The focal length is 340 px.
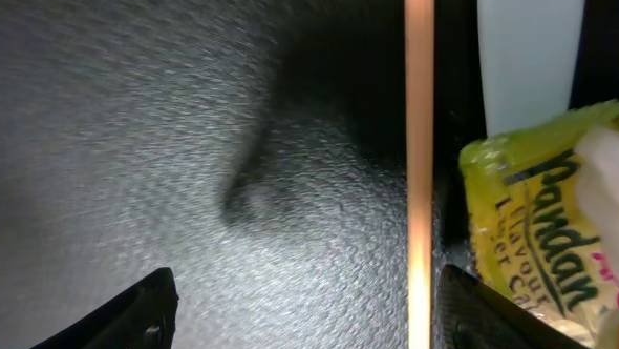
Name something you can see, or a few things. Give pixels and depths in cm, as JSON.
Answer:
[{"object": "pebbled round black tray", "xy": [122, 108], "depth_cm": 10.8}, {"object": "crinkled yellow wrapper", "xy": [547, 214], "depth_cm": 7.6}]

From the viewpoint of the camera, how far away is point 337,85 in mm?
96

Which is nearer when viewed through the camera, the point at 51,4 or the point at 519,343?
the point at 519,343

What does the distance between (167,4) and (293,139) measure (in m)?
0.05

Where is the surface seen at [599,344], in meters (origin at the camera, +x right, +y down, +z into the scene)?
(0.066, 0.039, 0.078)

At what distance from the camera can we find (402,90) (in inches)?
3.70

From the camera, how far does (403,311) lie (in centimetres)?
11.6

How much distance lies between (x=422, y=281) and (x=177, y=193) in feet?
0.28

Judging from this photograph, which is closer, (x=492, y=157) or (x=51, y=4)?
(x=492, y=157)

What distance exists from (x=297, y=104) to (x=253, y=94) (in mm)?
14

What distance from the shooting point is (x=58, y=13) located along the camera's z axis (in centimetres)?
10.1

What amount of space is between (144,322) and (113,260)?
0.06 m

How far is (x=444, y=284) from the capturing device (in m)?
0.10

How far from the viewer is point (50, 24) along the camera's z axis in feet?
0.34

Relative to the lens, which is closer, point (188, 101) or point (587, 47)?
point (587, 47)

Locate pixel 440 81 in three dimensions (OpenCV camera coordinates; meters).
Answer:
(0.035, -0.025, 0.091)

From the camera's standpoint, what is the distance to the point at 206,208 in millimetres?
115

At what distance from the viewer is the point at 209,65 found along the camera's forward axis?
10.0 cm
